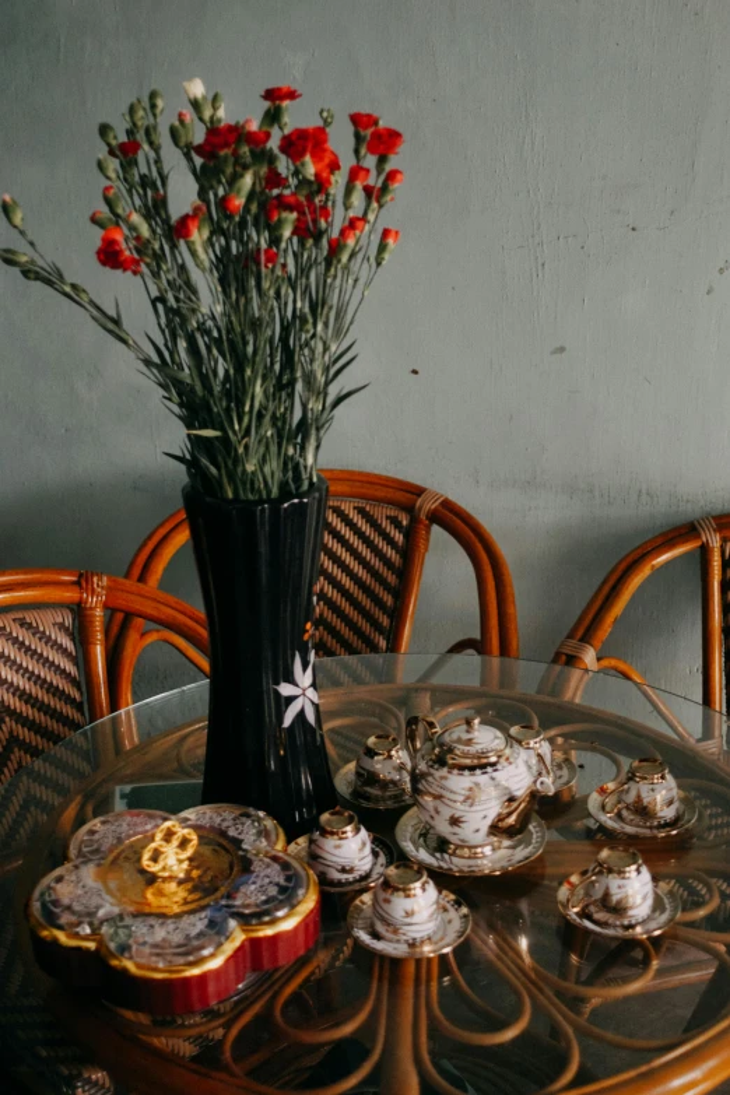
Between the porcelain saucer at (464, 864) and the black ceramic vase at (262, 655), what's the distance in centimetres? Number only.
26
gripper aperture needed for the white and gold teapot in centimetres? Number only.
12
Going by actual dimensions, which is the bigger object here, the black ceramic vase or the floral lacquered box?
black ceramic vase
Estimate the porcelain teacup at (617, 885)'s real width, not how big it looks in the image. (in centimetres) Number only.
7
